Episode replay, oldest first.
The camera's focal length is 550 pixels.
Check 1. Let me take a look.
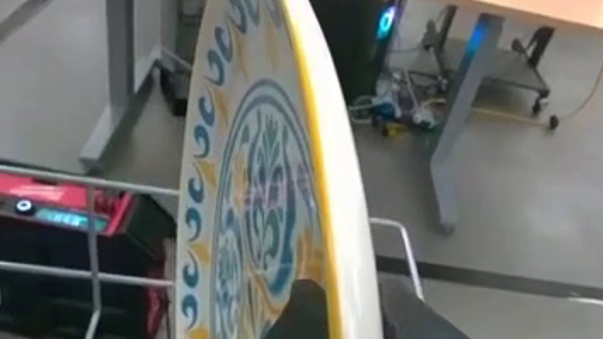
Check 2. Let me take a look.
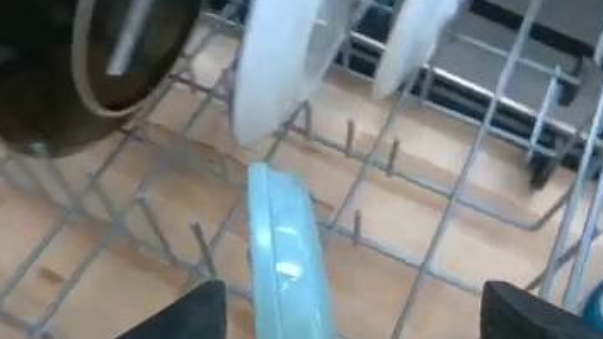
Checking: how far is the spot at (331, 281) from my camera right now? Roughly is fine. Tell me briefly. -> Estimated at 0.4 meters.
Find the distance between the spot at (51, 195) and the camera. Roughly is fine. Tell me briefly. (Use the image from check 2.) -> I'd estimate 0.4 meters.
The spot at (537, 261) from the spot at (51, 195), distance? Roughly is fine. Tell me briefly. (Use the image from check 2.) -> Approximately 0.4 meters.
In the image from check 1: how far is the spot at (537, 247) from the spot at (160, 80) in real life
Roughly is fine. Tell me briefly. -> It comes to 1.6 meters.
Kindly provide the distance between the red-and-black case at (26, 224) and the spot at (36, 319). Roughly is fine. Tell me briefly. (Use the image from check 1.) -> Roughly 0.3 meters in a straight line.
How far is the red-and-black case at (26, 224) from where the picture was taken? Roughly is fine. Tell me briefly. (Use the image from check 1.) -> 1.1 meters, roughly.
